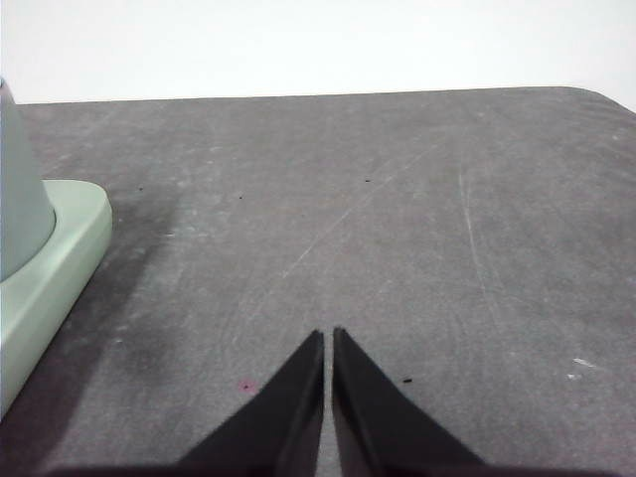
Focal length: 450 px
| the surface at (615, 318) depth value | 28.6 centimetres |
| camera range to the surface at (607, 151) | 49.4 centimetres |
| depth at the surface at (544, 460) | 21.1 centimetres |
